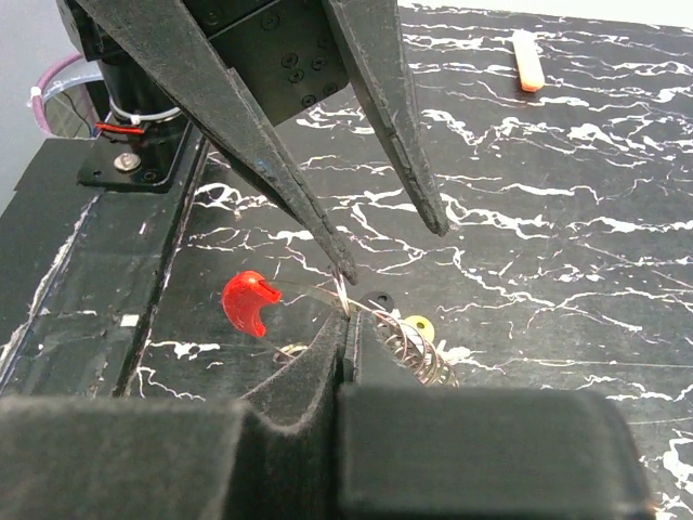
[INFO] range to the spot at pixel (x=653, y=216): 380 millimeters
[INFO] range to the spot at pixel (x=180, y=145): 400 millimeters
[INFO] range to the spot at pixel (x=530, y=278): 334 millimeters
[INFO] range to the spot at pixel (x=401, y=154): 143 millimeters
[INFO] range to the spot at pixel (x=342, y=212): 368 millimeters
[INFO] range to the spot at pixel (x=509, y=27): 577 millimeters
